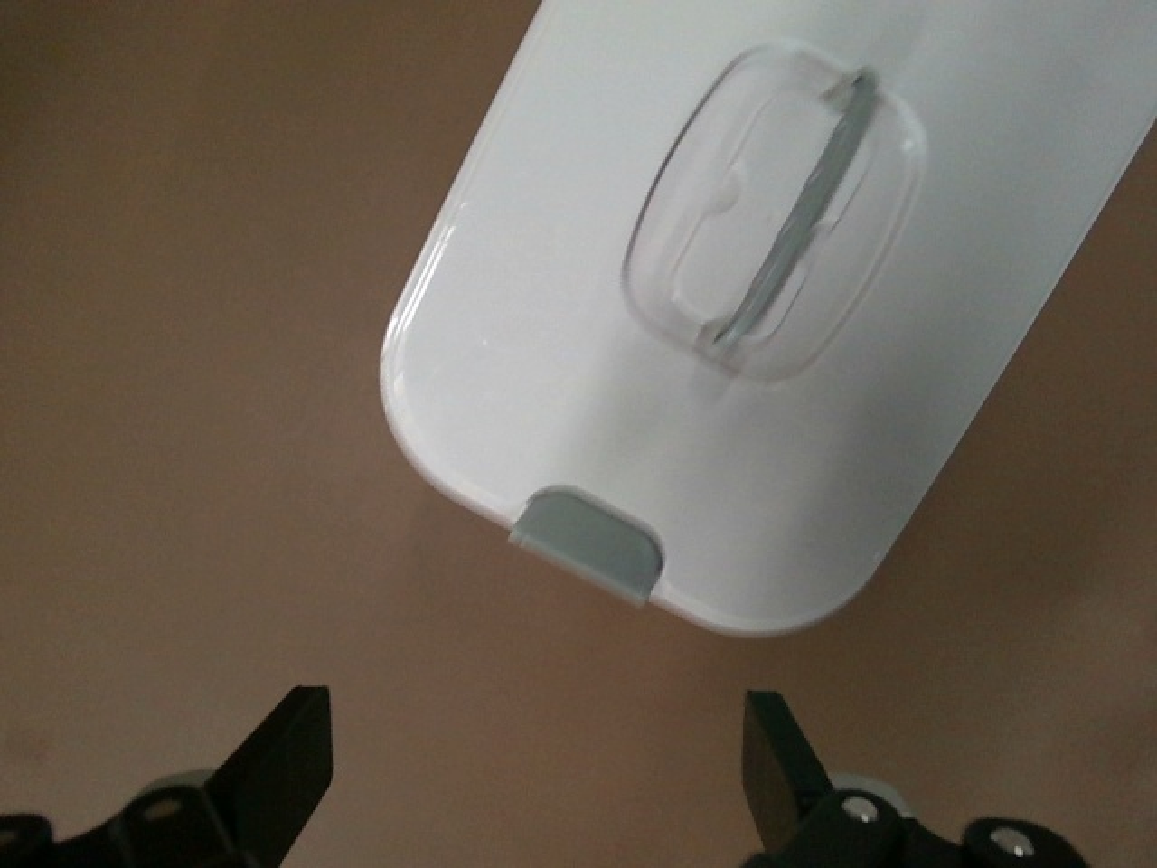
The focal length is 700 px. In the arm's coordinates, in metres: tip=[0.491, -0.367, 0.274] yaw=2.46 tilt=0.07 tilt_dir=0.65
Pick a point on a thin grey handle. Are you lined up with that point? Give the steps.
Thin grey handle: pixel (857, 89)
Going straight down, the gripper lands at: (565, 537)
Offset right in the image ≈ 0.117 m
Offset up in the image ≈ 0.177 m
Image right, in the arm's axes = (cos(yaw), sin(yaw)) = (cos(2.46), sin(2.46)) = (-0.777, 0.630)
Image up, in the arm's axes = (-sin(yaw), cos(yaw)) = (-0.630, -0.777)
Move = offset right * image right + offset up * image up = 0.117 * (-0.777, 0.630) + 0.177 * (-0.630, -0.777) = (-0.202, -0.064) m
New position = tip + move = (0.491, -0.367) + (-0.202, -0.064) = (0.289, -0.431) m
Distance to move = sqrt((-0.202)^2 + (-0.064)^2) = 0.212 m
Lined up (within 0.02 m)? 0.212 >= 0.02, so no
